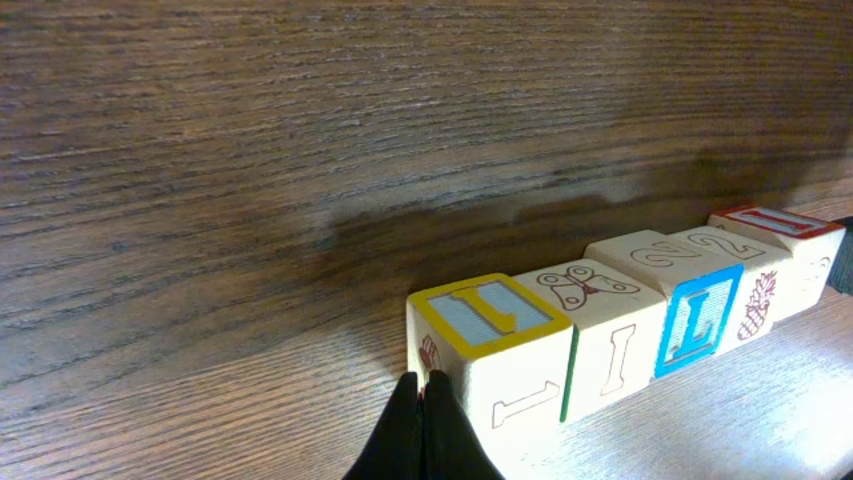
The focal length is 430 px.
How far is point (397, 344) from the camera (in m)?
0.11
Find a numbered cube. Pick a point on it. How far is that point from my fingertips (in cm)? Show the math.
Where the fingertips would meet: pixel (422, 394), depth ≈ 9.5 cm
Numbered cube: pixel (695, 275), depth ≈ 11.7 cm
Ahead = object depth - fingertip depth = 11.7 - 9.5 = 2.2 cm
Right of the fingertips ≈ 7.4 cm
Down from the fingertips ≈ -2.4 cm
Total distance = √(ahead² + right² + down²) = √(2.2² + 7.4² + (-2.4)²) = 8.1 cm
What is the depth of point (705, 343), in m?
0.13
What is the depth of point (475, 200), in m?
0.11
